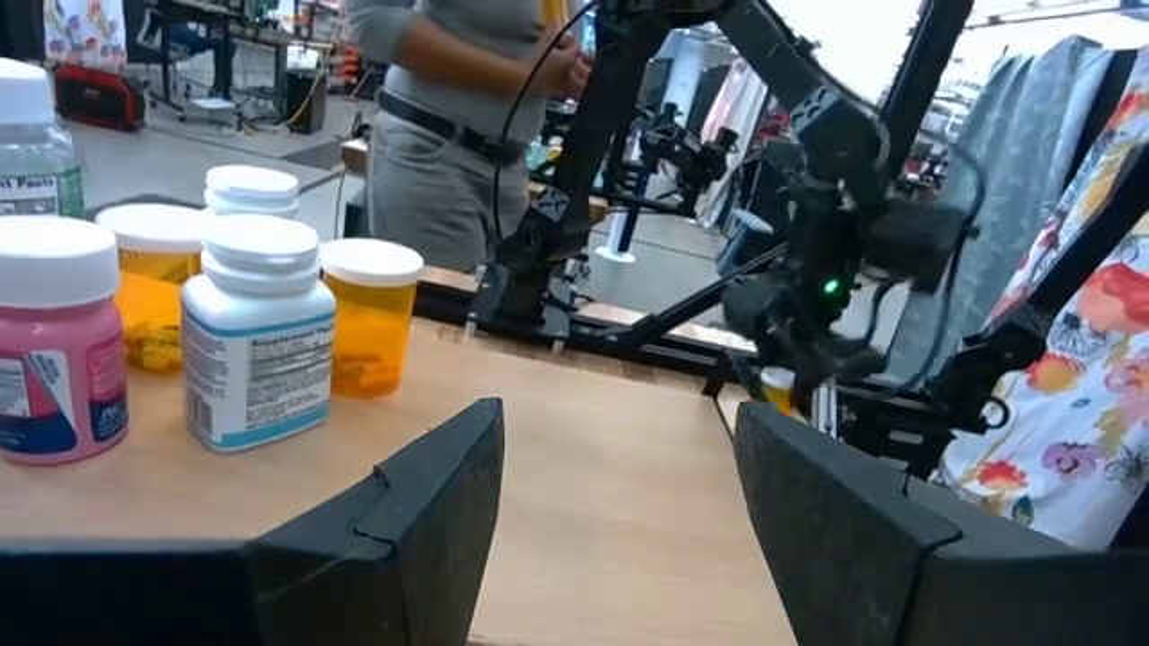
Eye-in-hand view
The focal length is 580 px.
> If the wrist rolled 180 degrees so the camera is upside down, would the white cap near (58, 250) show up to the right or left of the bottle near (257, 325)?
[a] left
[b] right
b
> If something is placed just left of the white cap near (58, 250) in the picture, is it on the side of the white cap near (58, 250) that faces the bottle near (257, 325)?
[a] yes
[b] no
b
